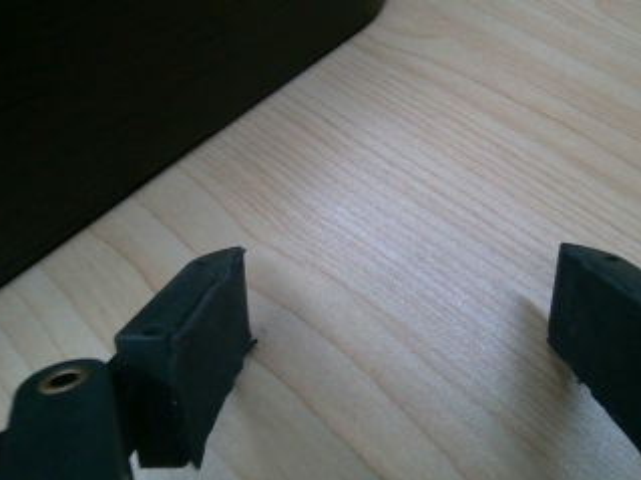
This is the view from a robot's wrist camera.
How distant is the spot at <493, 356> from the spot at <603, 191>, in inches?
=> Close to 2.4 in.
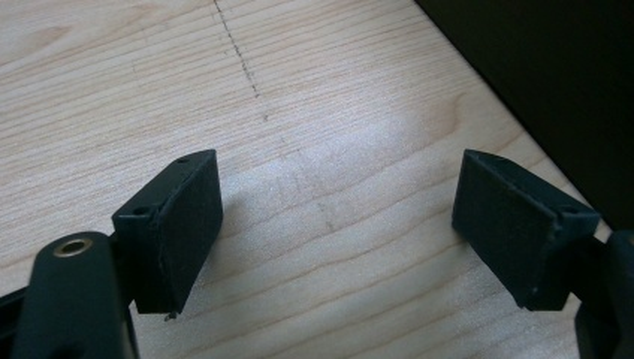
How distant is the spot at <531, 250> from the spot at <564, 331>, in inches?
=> Close to 1.6 in.
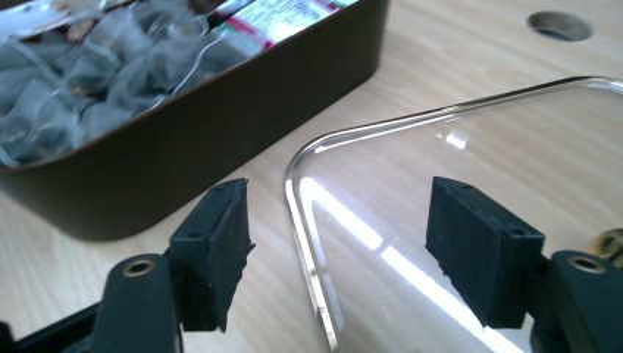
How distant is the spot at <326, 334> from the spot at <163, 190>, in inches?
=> Close to 4.0 in.
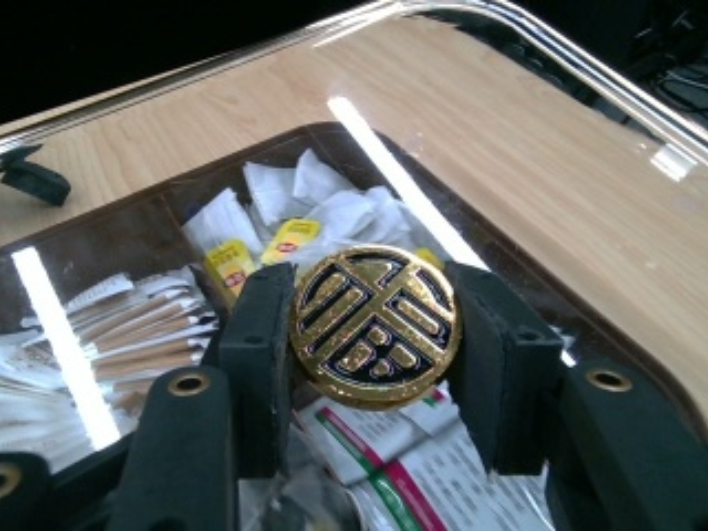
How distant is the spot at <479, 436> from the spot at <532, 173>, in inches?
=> Close to 12.3 in.
